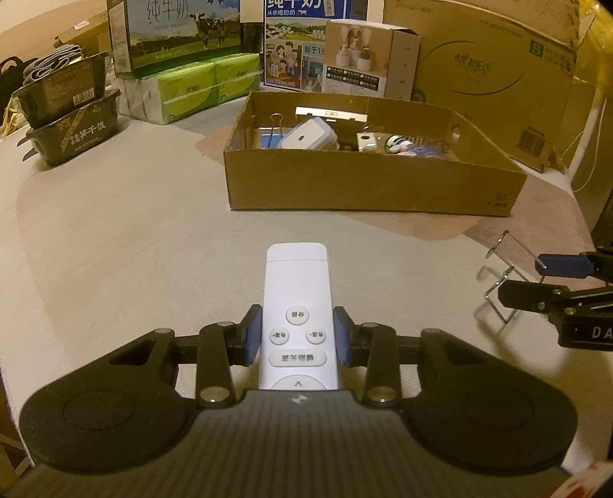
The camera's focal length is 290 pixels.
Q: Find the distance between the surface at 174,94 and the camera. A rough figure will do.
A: Estimated at 42 centimeters.
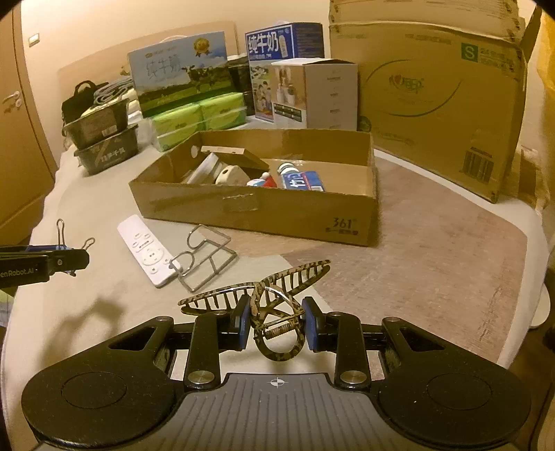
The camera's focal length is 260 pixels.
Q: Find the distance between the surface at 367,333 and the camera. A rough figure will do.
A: Estimated at 9 centimeters.
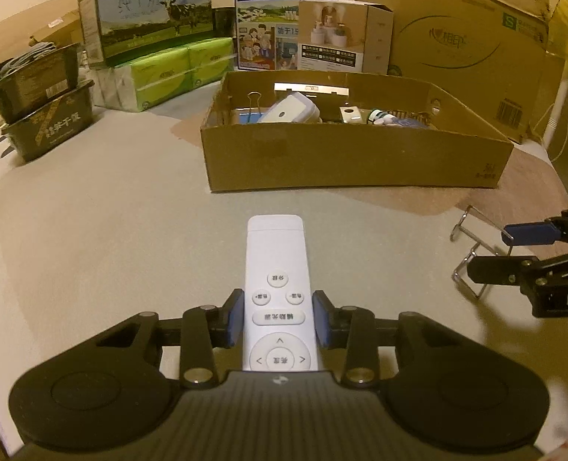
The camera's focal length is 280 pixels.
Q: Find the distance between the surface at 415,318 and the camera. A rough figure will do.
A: Estimated at 9 centimeters.
